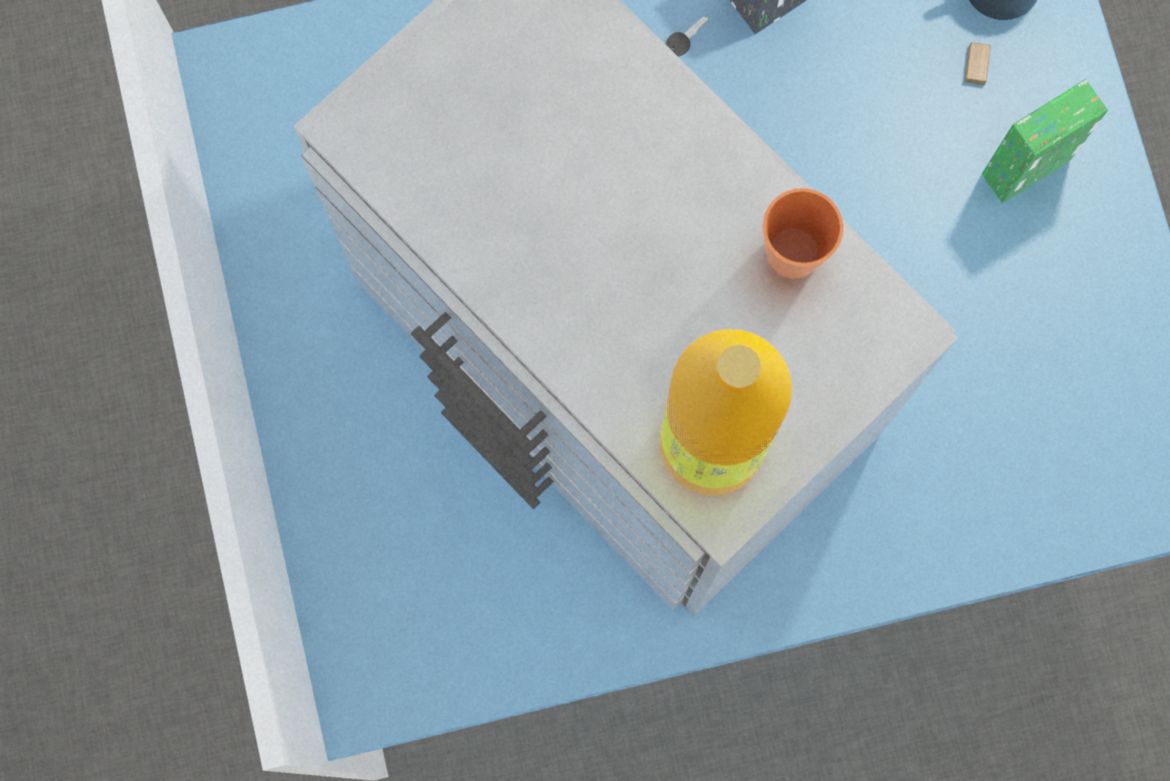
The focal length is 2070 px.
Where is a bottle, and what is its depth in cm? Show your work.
Position in the image: (723, 411)
Edge pixels: (670, 386), (774, 437)
Span in the image = sqrt((774 - 670)^2 + (437 - 386)^2) = 116 px
Physical span ≈ 8.3 cm
Depth = focal length * physical span / span in the image = 2070 * 8.3 / 116 = 148.1 cm
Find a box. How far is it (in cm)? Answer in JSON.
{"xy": [1044, 141], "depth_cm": 209.3}
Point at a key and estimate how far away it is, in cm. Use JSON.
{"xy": [683, 38], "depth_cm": 229.1}
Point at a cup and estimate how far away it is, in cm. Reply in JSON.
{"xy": [801, 231], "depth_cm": 175.3}
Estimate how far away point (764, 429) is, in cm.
147.9
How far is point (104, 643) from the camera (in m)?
2.804
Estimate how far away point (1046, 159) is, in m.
2.154
